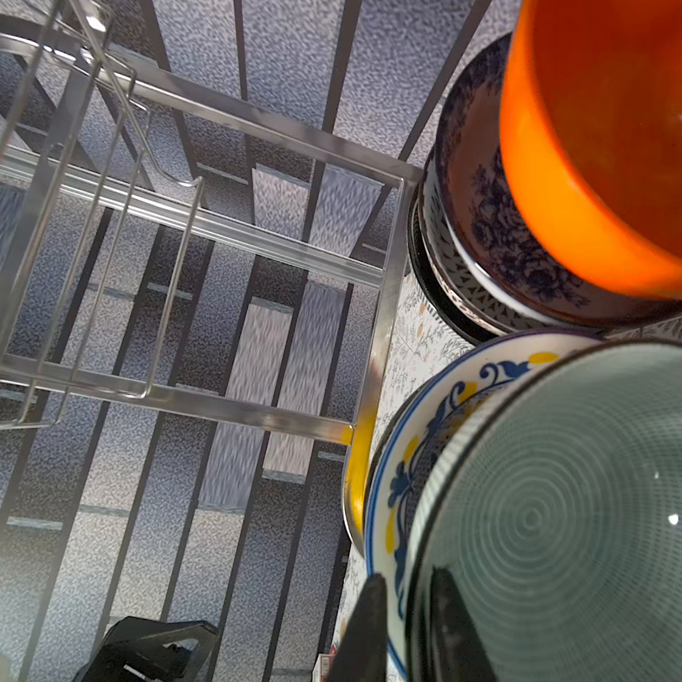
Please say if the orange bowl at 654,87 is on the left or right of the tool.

Right.

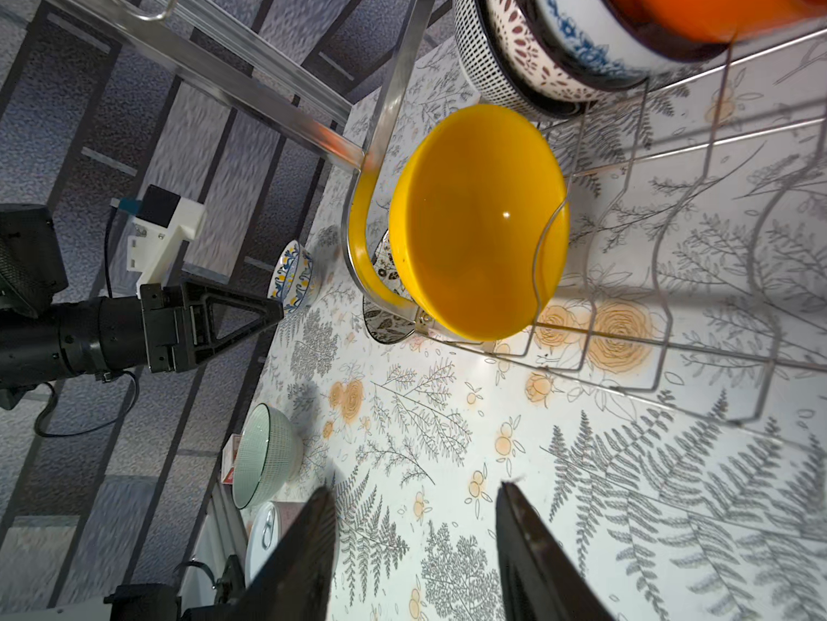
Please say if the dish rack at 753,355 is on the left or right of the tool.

Right.

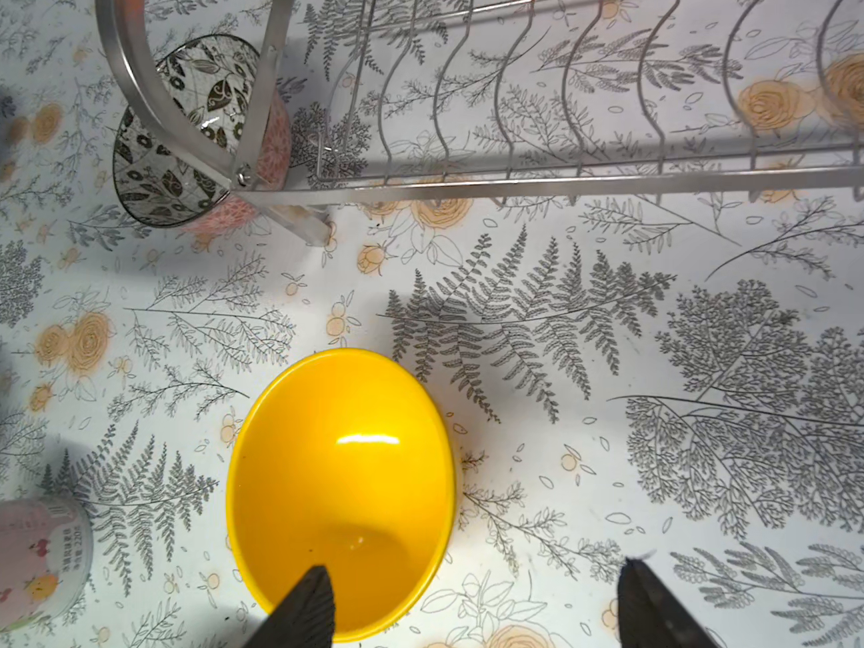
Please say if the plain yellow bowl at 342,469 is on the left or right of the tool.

Left.

